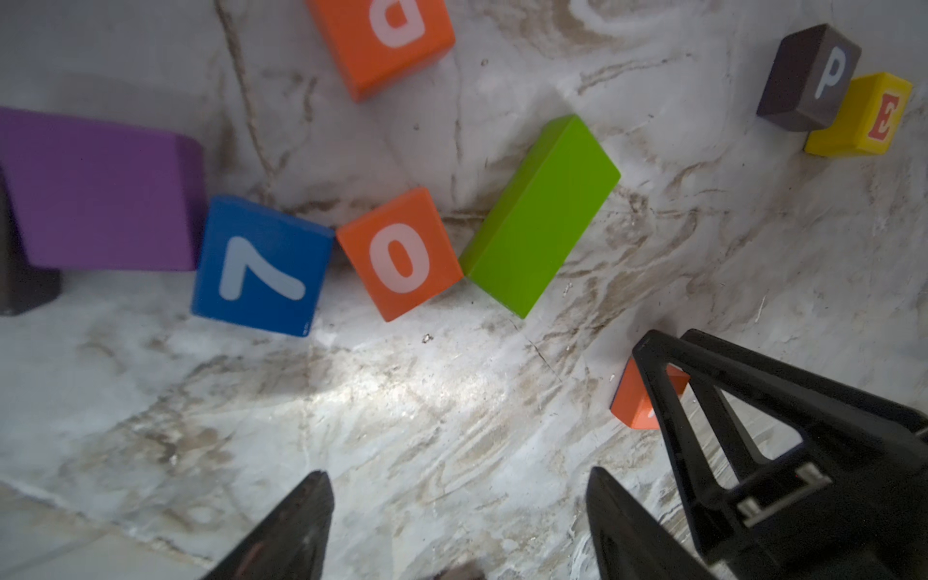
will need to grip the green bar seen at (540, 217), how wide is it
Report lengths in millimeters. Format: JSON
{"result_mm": 31}

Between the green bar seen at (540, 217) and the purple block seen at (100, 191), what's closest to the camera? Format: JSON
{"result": "purple block"}

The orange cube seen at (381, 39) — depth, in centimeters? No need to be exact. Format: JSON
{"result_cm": 8}

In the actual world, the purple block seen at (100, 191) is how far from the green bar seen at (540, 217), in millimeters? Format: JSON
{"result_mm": 113}

